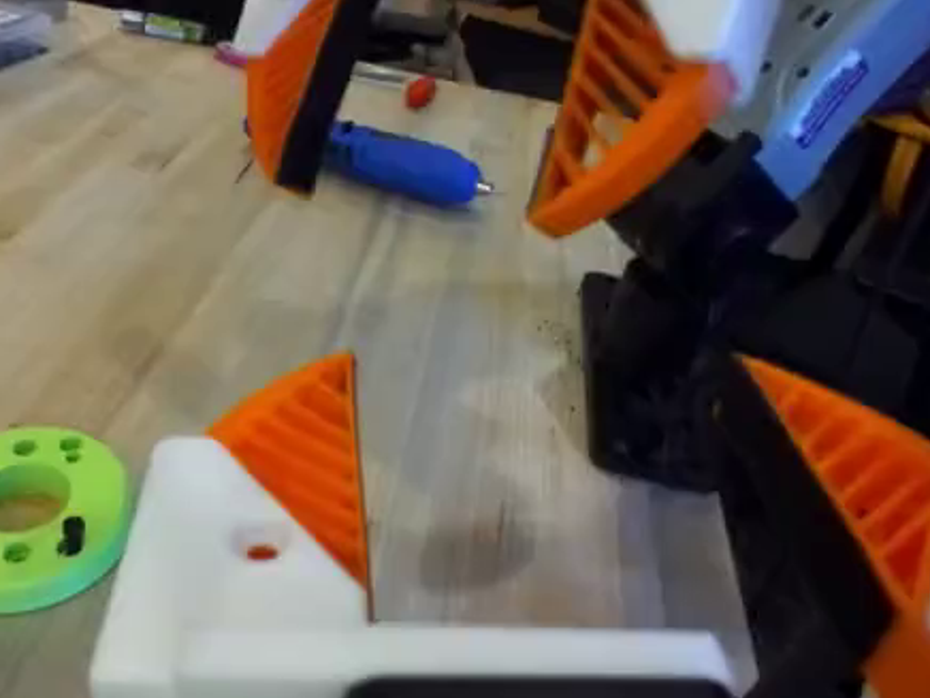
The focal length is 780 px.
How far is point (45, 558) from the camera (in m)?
0.303
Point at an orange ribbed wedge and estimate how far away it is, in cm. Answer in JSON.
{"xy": [306, 462], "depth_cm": 15.4}
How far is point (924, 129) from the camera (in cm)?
138.4
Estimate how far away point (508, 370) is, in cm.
47.7
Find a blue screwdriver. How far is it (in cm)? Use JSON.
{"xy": [397, 161], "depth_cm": 61.9}
